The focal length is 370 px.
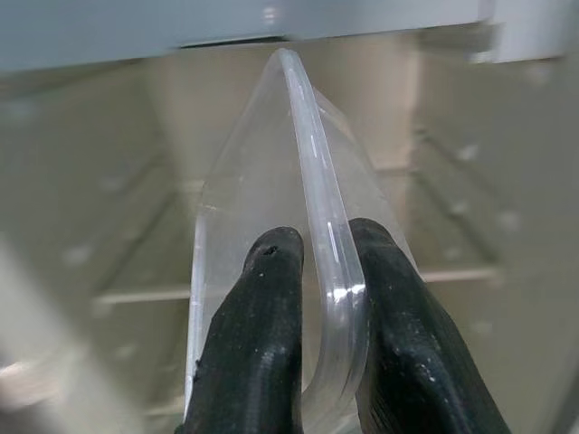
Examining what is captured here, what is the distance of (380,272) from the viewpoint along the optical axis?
0.221 ft

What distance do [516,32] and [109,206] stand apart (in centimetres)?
36.2

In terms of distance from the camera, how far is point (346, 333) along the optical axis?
67mm

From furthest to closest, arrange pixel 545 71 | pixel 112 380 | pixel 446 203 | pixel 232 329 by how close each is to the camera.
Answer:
1. pixel 446 203
2. pixel 112 380
3. pixel 545 71
4. pixel 232 329

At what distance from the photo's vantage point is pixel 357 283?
2.71 inches

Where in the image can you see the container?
[272,200]

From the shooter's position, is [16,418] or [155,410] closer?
[16,418]

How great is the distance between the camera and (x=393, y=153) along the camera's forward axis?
1.689ft

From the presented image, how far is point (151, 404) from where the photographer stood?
401 mm

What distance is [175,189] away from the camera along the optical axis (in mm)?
507

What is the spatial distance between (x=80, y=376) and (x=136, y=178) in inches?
8.21

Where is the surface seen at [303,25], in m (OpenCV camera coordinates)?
(0.008, -0.110, 0.218)

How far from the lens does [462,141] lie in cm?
41.4

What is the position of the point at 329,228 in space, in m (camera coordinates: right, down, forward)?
(0.008, 0.003, 0.078)

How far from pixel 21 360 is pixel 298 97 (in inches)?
11.11

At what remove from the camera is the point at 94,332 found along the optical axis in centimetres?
32.1

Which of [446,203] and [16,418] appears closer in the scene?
[16,418]

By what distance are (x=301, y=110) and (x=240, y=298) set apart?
60 mm
